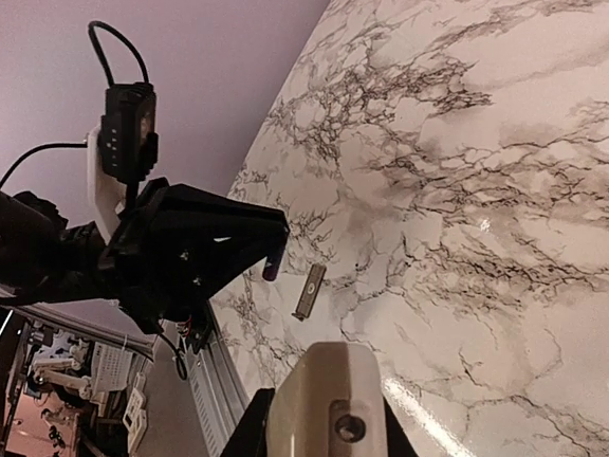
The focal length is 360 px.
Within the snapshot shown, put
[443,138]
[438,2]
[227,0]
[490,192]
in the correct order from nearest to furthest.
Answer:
[490,192] < [443,138] < [438,2] < [227,0]

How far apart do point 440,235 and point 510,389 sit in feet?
0.413

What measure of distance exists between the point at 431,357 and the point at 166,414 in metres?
0.596

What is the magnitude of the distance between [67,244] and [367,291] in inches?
9.50

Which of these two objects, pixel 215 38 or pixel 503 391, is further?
pixel 215 38

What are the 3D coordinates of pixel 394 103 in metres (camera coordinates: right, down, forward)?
(0.098, -0.136, 0.372)

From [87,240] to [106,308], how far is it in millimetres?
681

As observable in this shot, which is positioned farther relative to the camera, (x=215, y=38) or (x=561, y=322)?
(x=215, y=38)

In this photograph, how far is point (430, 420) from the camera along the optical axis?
0.208 m

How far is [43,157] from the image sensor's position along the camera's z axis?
0.623m

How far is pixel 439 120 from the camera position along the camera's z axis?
305mm

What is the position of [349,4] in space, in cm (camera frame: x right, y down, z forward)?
(8.5, -42.4, 60.0)

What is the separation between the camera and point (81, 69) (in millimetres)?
610

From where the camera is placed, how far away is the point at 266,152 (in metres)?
0.643

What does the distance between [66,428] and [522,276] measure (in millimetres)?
4109

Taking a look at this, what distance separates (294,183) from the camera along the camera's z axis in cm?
50.1

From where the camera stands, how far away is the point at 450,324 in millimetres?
227

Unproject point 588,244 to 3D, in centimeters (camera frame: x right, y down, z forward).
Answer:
(16.0, 1.1, 16.3)

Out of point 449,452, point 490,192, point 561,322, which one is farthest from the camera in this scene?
point 490,192

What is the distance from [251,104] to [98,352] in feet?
3.298

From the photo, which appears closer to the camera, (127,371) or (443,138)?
(443,138)

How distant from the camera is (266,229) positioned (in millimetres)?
220

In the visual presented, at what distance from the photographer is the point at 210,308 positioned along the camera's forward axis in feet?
1.967
